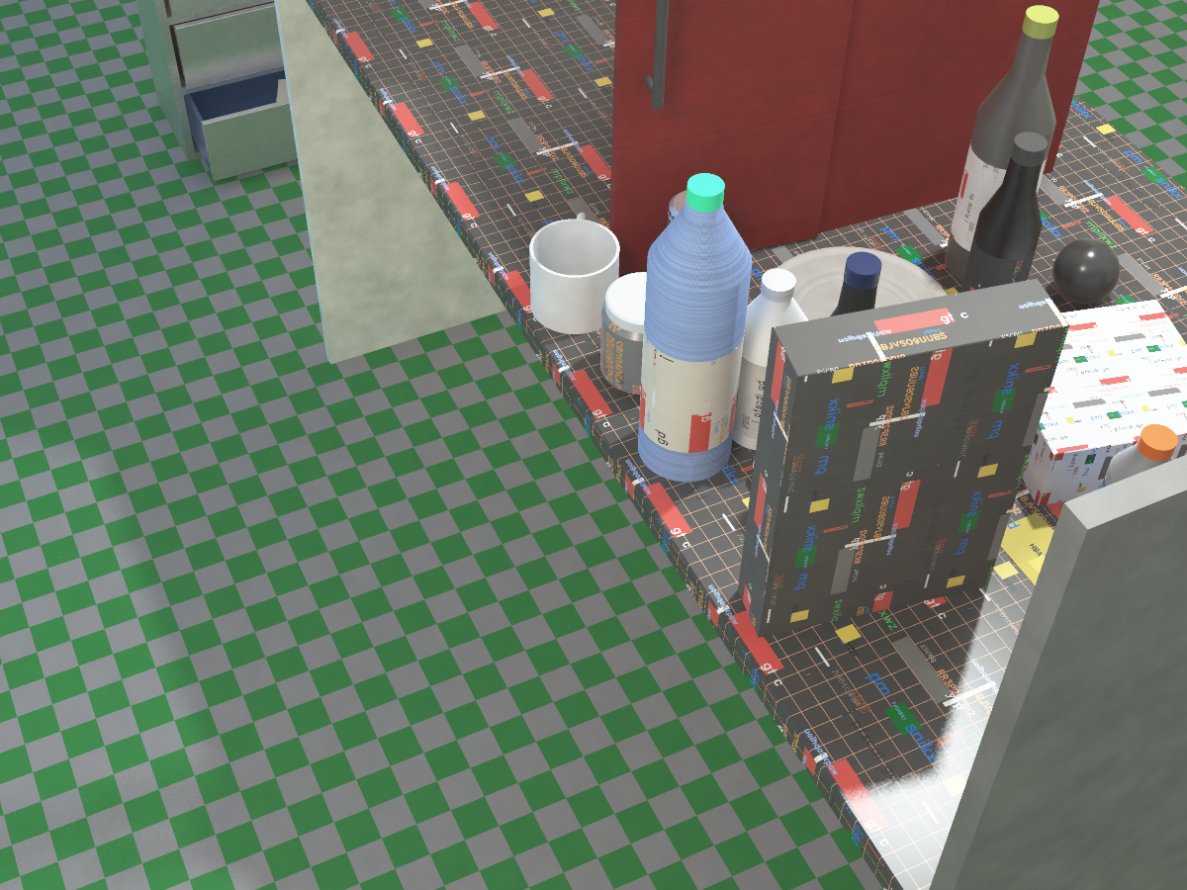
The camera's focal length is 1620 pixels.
> Is the mug farther from the camera than the box at (893, 452), or is it the other way around? Tell me briefly.
That's the mug.
> camera to the ball distance pls
Tell me briefly.
About 1.63 metres.
> how wide the bottle at (693, 337) is? Tell me briefly.
The bottle at (693, 337): about 0.09 metres.
> Estimate the mug's real width, not how big it looks in the image. Tell me briefly.
It measures about 0.09 metres.
> Estimate the distance that separates the bottle at (693, 337) and the ball at (1086, 270). Tell me briefly.
It's about 0.49 metres.
